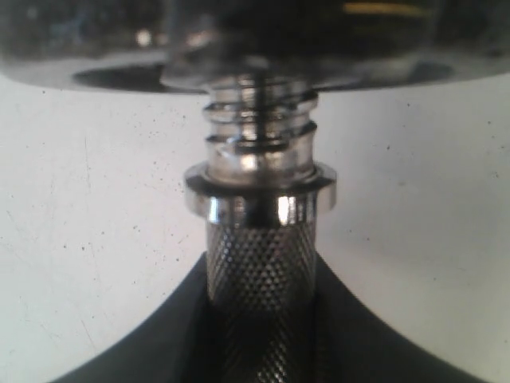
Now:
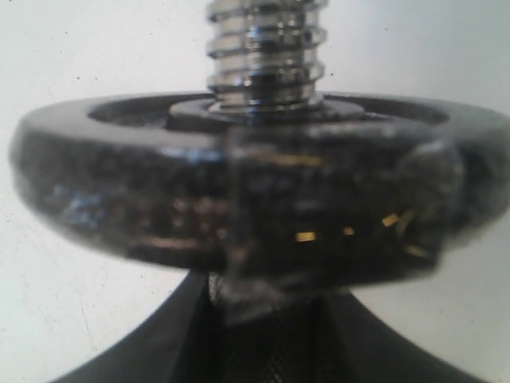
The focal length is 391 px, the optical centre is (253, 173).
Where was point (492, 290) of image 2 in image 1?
[481, 232]
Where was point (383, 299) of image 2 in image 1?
[371, 258]
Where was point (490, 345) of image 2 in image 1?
[486, 289]
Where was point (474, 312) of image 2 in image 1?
[465, 258]
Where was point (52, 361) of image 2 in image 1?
[59, 365]
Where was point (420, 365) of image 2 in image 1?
on the gripper
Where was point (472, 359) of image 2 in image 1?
[469, 306]
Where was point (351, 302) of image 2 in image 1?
on the gripper
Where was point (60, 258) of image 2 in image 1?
[50, 264]
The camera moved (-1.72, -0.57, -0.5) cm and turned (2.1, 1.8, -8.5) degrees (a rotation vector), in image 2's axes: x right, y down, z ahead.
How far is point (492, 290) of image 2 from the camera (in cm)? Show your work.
Match in image 1: (481, 232)
Lens distortion: small
Corrected for the turn = (481, 232) rotated by (-2.1, -1.8, 8.5) degrees = (454, 277)
Shift in x = 454 - 492 = -38 px
Pixels from centre = 454 - 253 = 201 px
Depth = (focal length * move right - pixels from centre * move ahead) / shift = (391 * (-1.72) - 201 * (-0.5)) / (-38) = (-672.52 - (-100.5)) / (-38) = -572.02 / (-38) = 15.1 cm
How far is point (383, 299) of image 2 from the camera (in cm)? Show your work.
Match in image 1: (371, 258)
Lens distortion: small
Corrected for the turn = (371, 258) rotated by (-2.1, -1.8, 8.5) degrees = (344, 288)
Shift in x = 344 - 383 = -39 px
Pixels from centre = 344 - 253 = 91 px
Depth = (focal length * move right - pixels from centre * move ahead) / shift = (391 * (-1.72) - 91 * (-0.5)) / (-39) = (-672.52 - (-45.5)) / (-39) = -627.02 / (-39) = 16.1 cm
